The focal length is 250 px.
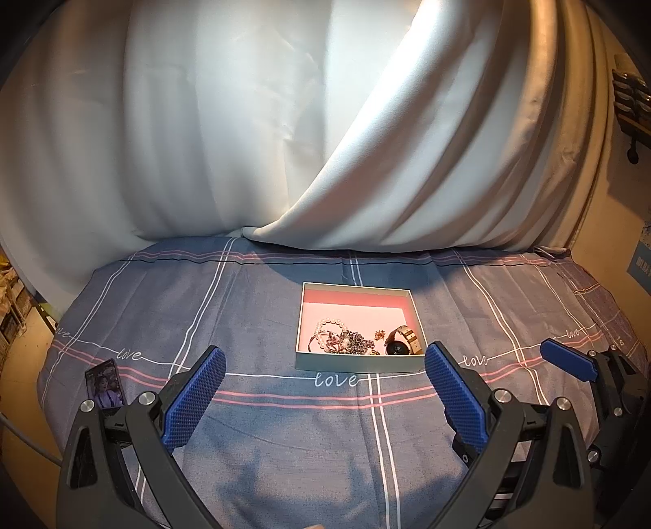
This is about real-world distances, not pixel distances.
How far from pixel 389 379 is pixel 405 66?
443mm

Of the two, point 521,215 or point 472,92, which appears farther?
point 521,215

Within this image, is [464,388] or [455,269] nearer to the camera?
[464,388]

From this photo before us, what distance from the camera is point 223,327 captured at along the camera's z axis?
1.336 ft

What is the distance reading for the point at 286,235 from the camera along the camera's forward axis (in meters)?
0.50

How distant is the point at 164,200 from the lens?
1.545 feet

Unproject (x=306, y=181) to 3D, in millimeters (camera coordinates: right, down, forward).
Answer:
(-40, -195, 503)

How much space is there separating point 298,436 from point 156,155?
536mm

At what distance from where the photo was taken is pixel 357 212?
17.41 inches

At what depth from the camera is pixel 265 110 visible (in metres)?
0.37

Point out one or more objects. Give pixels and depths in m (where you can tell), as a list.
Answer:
- watch (401, 342)
- small box (360, 368): 0.352 m
- bead bracelet (330, 325)
- blue checked cloth (284, 427): 0.276 m

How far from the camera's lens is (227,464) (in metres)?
0.22

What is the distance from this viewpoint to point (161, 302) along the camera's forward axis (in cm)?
43.5

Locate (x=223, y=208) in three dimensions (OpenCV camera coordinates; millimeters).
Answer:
(-234, -151, 530)

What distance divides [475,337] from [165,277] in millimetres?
678

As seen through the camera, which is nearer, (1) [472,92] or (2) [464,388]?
(2) [464,388]

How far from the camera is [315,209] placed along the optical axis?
0.41 metres

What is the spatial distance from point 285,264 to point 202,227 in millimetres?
250
